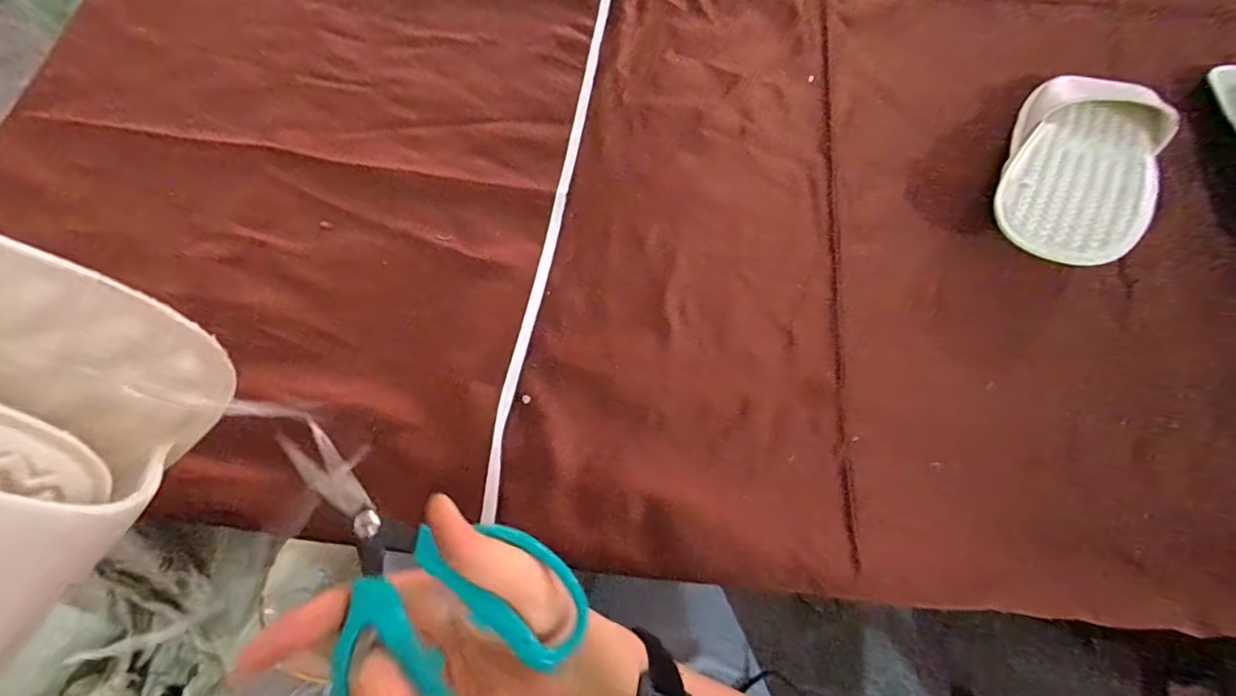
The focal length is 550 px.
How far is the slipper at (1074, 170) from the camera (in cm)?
44.7
